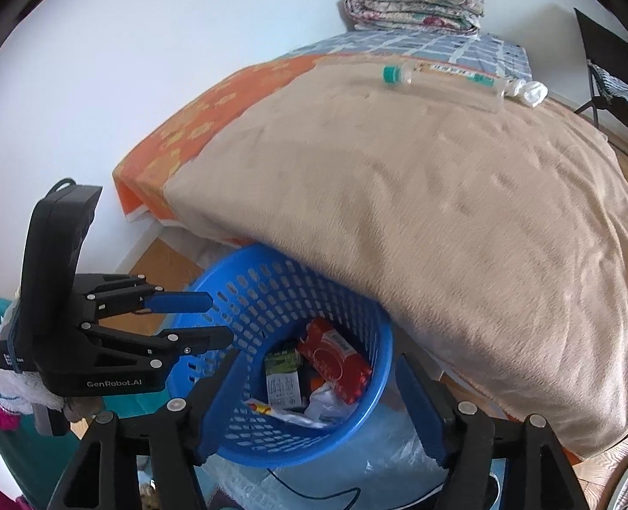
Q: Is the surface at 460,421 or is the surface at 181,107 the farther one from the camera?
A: The surface at 181,107.
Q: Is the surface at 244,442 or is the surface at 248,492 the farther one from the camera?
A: The surface at 248,492.
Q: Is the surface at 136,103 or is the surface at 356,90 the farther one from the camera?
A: The surface at 136,103.
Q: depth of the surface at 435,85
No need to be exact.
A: 0.35 m.
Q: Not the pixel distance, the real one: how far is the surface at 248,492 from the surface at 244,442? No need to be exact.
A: 0.26 m.
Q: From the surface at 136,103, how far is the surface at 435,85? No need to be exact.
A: 0.84 m.
